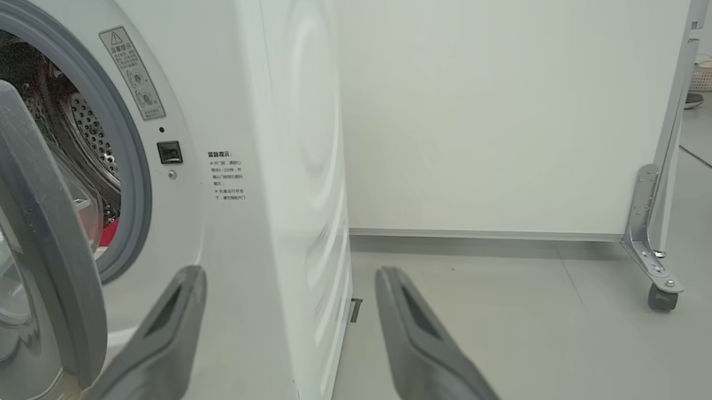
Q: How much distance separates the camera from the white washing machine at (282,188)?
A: roughly 41.7 cm
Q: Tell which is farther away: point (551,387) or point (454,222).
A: point (454,222)
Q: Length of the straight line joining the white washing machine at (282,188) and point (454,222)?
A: roughly 70.3 cm
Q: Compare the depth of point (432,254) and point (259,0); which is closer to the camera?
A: point (259,0)
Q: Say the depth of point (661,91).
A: roughly 91.2 cm
